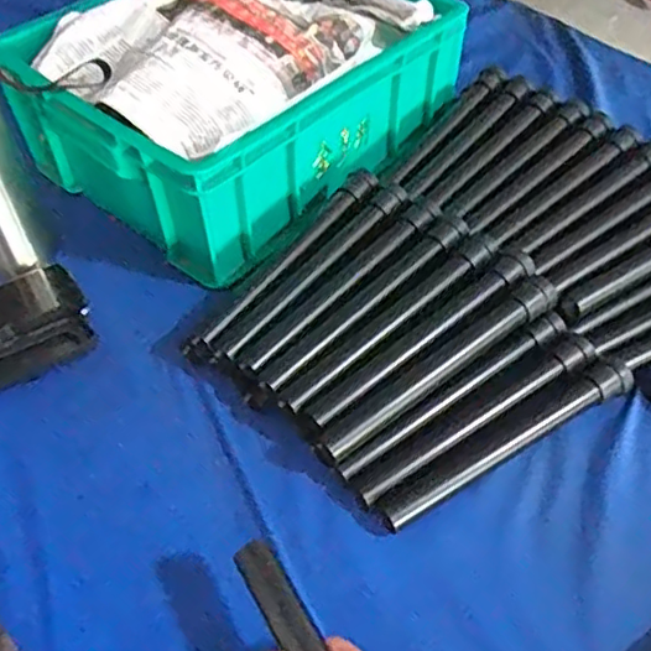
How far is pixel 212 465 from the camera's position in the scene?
558 mm

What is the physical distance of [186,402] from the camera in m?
0.598

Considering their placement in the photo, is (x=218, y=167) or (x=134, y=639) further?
(x=218, y=167)

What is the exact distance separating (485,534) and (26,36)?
0.619 meters

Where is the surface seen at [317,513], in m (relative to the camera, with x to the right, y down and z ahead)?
(-0.005, 0.140, 0.526)

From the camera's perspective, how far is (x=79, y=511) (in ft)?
1.750

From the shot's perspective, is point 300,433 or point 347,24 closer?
point 300,433

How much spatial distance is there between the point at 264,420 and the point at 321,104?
297 millimetres

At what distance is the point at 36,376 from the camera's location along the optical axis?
624mm

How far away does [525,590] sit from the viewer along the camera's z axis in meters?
0.490

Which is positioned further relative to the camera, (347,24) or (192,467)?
(347,24)

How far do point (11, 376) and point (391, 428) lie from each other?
1.066 ft

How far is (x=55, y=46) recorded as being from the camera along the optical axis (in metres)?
0.704

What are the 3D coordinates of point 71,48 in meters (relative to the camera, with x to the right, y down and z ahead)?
(-0.240, -0.264, 0.706)

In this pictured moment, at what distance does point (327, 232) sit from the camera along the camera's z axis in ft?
2.187

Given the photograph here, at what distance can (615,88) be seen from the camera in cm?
89.5

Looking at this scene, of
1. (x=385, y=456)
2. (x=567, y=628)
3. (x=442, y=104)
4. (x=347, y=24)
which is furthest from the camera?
(x=442, y=104)

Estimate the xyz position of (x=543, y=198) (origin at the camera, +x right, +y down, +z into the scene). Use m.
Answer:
(0.223, -0.129, 0.704)

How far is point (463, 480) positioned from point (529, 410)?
0.086 metres

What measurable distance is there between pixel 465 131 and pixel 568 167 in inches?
4.72

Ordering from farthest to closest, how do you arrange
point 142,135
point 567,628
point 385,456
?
point 142,135 → point 385,456 → point 567,628

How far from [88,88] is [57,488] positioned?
0.365m

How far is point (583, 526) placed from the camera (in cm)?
51.8
